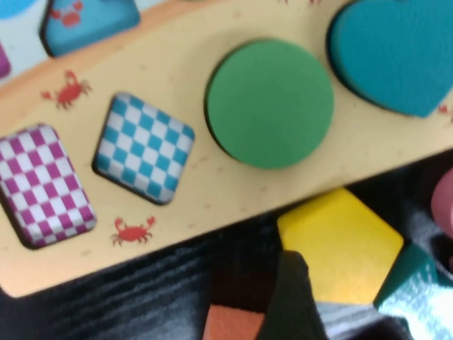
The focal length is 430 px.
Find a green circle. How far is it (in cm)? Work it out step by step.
Location: (270, 95)
Edge pixels: (269, 40), (269, 168)
Size in the image = 168 - 40 = 128 px
Actual size ≈ 3.7 cm
Depth = focal length * actual size / size in the image = 430 * 3.7 / 128 = 12.4 cm
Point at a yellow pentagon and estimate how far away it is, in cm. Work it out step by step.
Location: (350, 248)
Edge pixels: (316, 198), (375, 296)
Size in the image = sqrt((375 - 316)^2 + (296 - 198)^2) = 114 px
Actual size ≈ 3.7 cm
Depth = focal length * actual size / size in the image = 430 * 3.7 / 114 = 14.0 cm
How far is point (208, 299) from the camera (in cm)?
14.7
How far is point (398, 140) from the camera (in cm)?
13.6
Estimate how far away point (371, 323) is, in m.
0.148
